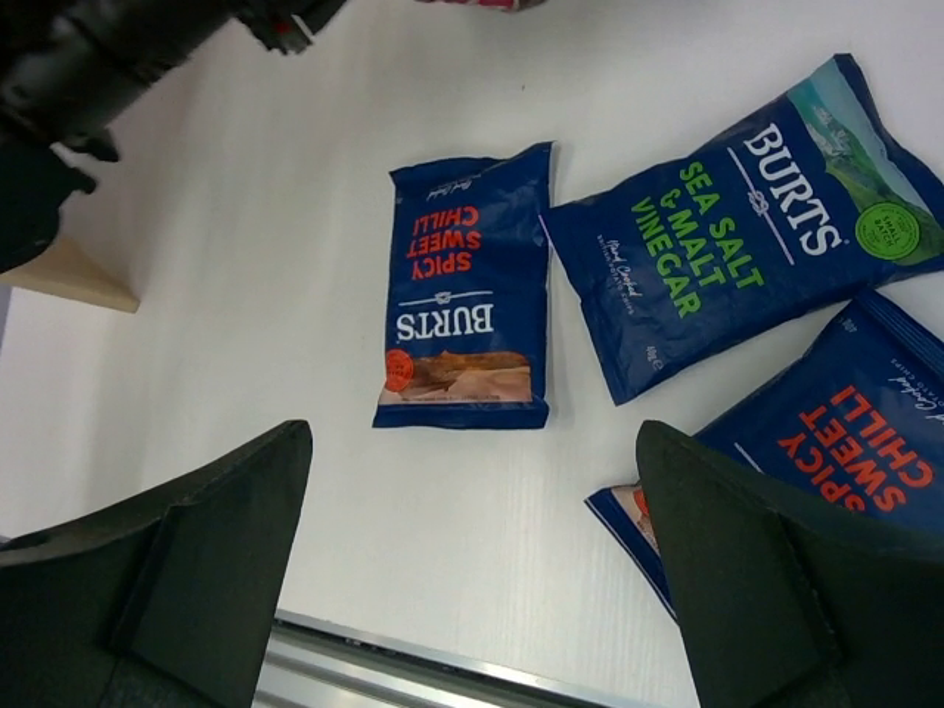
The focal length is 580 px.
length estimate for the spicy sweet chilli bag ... 195 mm
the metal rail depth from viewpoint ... 387 mm
